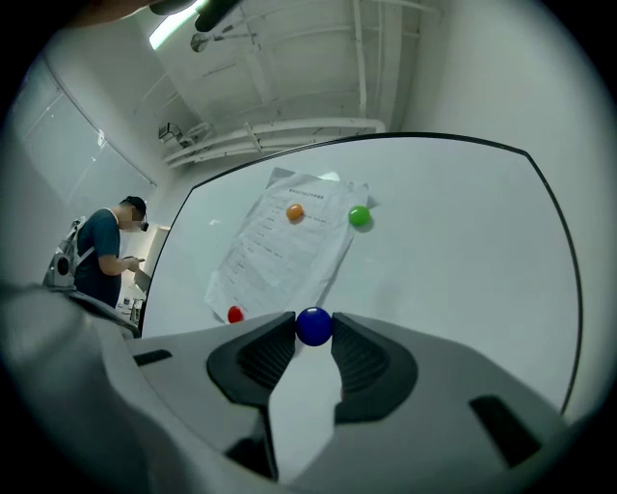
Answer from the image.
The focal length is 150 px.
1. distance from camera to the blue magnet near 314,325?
4.1 inches
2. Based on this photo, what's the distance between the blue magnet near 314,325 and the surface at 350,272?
3.3 inches
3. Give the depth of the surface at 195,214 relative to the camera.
16.5 inches
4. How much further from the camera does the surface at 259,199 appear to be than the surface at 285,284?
3.6 inches
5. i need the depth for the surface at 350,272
6.7 inches
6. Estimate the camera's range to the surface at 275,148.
59.2 inches
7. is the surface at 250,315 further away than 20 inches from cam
No
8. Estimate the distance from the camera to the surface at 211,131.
62.3 inches
